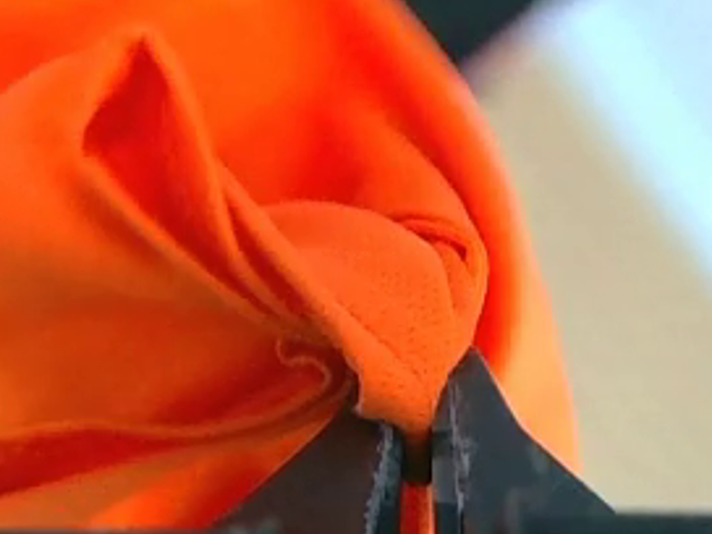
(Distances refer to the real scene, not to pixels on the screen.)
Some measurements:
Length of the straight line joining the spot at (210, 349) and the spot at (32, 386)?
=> about 3.0 cm
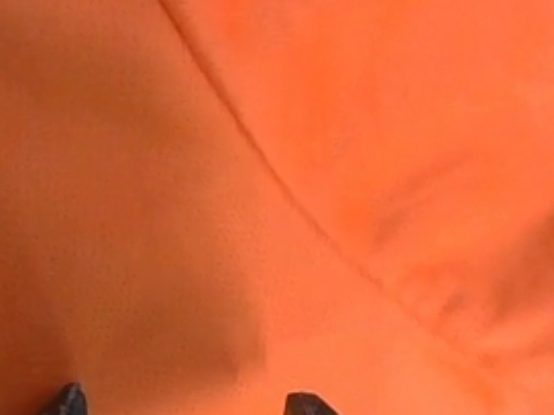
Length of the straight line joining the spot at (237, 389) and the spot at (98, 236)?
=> about 4.6 cm
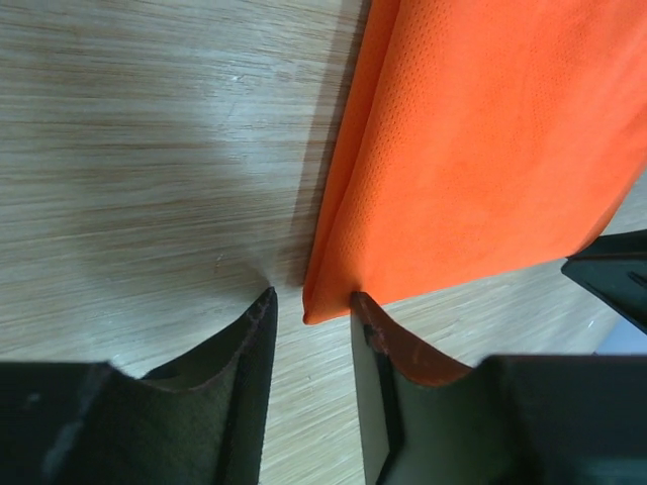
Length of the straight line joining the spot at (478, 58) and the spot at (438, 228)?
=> about 6.3 cm
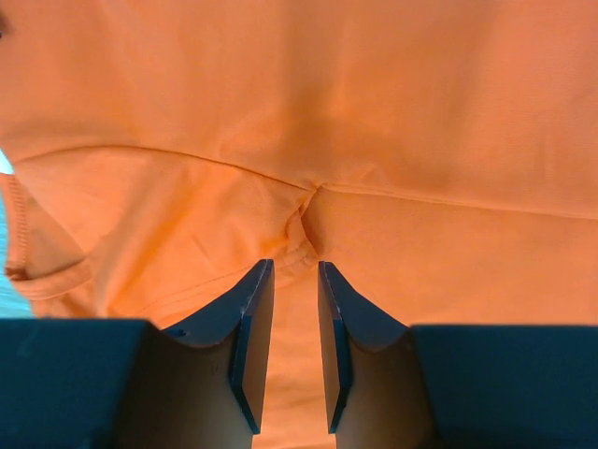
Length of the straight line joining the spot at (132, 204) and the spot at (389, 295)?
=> about 16.3 cm
